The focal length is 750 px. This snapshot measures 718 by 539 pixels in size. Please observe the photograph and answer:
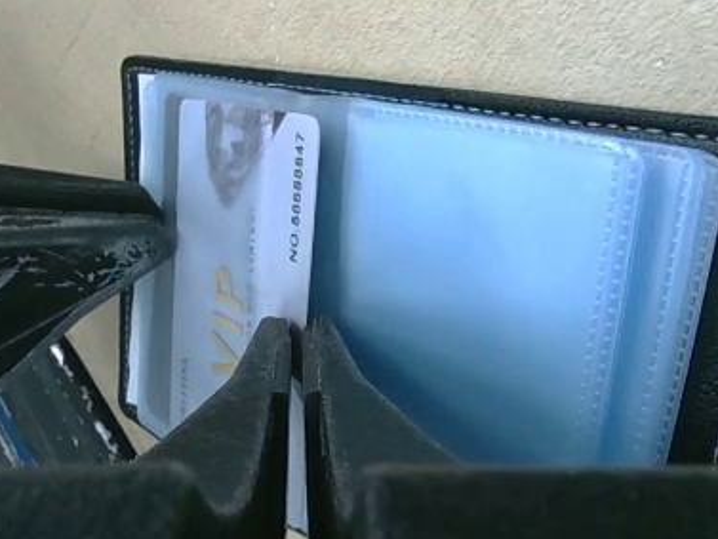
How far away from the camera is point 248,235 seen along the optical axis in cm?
16.0

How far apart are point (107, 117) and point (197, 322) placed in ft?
0.228

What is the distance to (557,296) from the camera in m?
0.119

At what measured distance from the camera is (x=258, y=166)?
154 millimetres

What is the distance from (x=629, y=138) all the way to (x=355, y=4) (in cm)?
6.0

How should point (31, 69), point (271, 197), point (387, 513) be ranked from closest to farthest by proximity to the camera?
1. point (387, 513)
2. point (271, 197)
3. point (31, 69)

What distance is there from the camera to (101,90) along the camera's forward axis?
8.15 inches

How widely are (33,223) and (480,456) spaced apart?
101 mm

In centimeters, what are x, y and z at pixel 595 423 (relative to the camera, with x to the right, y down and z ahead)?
(3.6, 2.4, 11.9)

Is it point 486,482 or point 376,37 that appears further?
point 376,37

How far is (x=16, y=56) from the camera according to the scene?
0.237 metres

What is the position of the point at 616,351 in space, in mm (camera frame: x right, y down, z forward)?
(38, 12, 115)

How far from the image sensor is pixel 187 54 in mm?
178

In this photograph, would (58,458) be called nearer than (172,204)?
No

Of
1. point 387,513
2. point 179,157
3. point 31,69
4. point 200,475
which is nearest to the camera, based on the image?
point 387,513

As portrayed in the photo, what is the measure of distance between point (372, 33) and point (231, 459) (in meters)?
0.092

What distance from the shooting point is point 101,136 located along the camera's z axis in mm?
211

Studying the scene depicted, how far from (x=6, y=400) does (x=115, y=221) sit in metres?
0.161

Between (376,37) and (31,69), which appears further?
(31,69)

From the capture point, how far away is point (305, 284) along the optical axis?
0.150 m

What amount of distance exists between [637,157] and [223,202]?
0.090m

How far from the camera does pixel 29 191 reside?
164 millimetres

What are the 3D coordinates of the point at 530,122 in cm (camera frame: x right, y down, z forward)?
(2.7, -2.3, 11.9)
